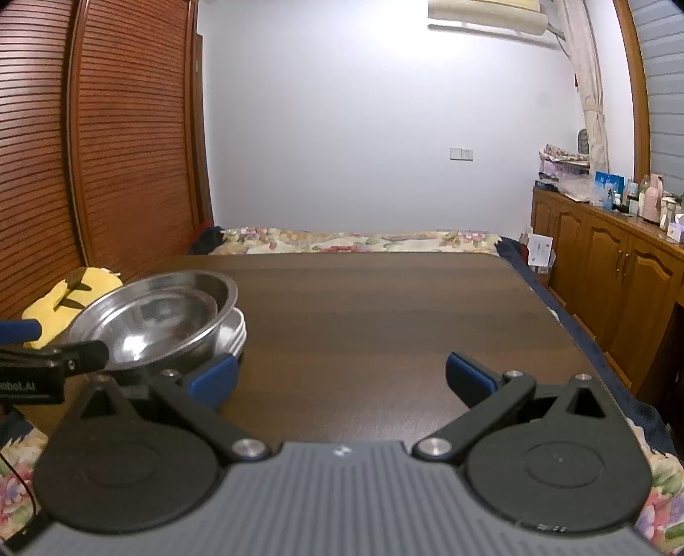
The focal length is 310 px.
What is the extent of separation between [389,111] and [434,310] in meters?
2.05

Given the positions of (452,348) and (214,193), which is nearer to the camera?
(452,348)

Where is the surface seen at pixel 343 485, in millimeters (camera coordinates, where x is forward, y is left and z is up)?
(44, 0, -33)

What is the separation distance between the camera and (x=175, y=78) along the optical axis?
1084mm

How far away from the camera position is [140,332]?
28.3cm

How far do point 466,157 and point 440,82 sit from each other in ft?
1.91

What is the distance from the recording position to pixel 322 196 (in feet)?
7.58

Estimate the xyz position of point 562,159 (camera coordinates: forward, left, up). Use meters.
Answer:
(1.650, -1.473, 0.816)

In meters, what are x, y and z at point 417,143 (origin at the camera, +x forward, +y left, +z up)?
(2.065, -0.513, 0.974)

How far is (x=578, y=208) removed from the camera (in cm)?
141.1

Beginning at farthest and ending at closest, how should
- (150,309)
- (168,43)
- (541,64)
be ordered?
1. (541,64)
2. (168,43)
3. (150,309)

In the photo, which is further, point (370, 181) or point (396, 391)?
point (370, 181)

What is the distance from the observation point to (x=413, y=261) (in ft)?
1.69

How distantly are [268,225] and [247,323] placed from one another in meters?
2.21

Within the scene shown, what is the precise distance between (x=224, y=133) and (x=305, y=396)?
2508 mm

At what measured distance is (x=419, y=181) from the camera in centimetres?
216.9

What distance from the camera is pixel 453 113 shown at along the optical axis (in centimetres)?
193.3

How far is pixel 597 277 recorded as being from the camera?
1.24 meters

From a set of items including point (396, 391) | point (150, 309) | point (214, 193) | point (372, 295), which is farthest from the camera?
point (214, 193)

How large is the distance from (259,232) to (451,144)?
1.47 meters

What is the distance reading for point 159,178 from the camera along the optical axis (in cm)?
113.1

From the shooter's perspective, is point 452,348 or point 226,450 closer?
point 226,450

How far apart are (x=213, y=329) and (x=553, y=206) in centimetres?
217.2
